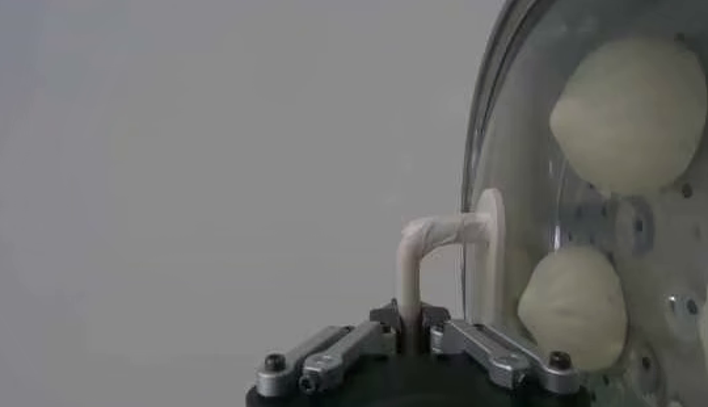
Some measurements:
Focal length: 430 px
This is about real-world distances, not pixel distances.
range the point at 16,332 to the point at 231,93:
0.358 m
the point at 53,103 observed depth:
0.523 m
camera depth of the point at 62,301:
0.497 m
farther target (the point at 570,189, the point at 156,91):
the point at 156,91
